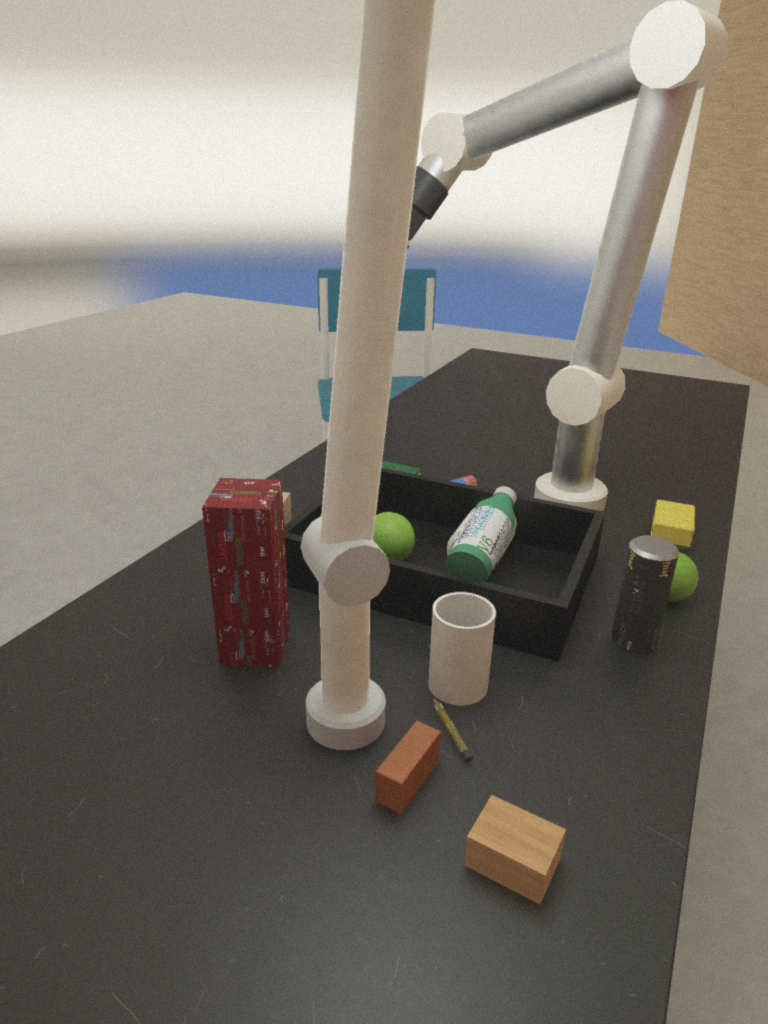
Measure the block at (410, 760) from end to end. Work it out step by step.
Physical size ≈ 8.1 cm
Endpoints: (380, 803), (433, 729)
Size in the image = √((433 − 380)² + (803 − 729)²) = 91 px
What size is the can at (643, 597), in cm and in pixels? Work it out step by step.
Physical size ≈ 13.9 cm
Endpoints: (633, 652), (656, 536)
Size in the image = √((656 − 633)² + (652 − 536)²) = 118 px
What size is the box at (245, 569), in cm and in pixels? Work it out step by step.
Physical size ≈ 21.2 cm
Endpoints: (241, 478), (251, 665)
Size in the image = √((251 − 241)² + (665 − 478)²) = 187 px
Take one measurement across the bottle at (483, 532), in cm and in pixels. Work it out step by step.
Physical size ≈ 5.1 cm
Endpoints: (466, 524), (504, 543)
Size in the image = √((504 − 466)² + (543 − 524)²) = 42 px
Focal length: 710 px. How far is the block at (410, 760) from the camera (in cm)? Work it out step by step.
Depth = focal length × physical size ÷ size in the image = 710 × 8.1 ÷ 91 = 63.2 cm
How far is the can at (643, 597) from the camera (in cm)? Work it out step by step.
Depth = focal length × physical size ÷ size in the image = 710 × 13.9 ÷ 118 = 83.6 cm
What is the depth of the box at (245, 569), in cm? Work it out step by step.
Depth = focal length × physical size ÷ size in the image = 710 × 21.2 ÷ 187 = 80.5 cm
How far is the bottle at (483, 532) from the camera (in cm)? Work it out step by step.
Depth = focal length × physical size ÷ size in the image = 710 × 5.1 ÷ 42 = 86.2 cm
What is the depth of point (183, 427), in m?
3.469
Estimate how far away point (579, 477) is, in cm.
113.5
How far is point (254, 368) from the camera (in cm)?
439.3
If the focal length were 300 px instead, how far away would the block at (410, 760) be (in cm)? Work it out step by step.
Depth = focal length × physical size ÷ size in the image = 300 × 8.1 ÷ 91 = 26.7 cm
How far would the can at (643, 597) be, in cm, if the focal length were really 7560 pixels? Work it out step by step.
Depth = focal length × physical size ÷ size in the image = 7560 × 13.9 ÷ 118 = 890.5 cm
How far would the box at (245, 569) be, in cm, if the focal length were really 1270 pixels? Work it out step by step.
Depth = focal length × physical size ÷ size in the image = 1270 × 21.2 ÷ 187 = 144.0 cm
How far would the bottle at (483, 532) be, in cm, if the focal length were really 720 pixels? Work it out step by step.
Depth = focal length × physical size ÷ size in the image = 720 × 5.1 ÷ 42 = 87.4 cm
